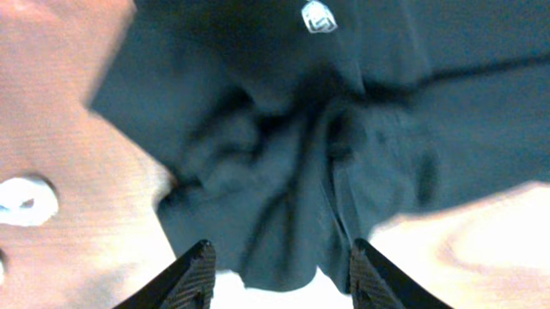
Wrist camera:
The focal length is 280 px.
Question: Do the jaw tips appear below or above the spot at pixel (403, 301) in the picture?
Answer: above

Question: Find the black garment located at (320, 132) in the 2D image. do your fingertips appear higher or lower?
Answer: lower

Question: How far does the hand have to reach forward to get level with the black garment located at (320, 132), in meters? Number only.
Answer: 0.125

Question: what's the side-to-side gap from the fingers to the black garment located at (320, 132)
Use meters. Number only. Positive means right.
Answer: +0.033

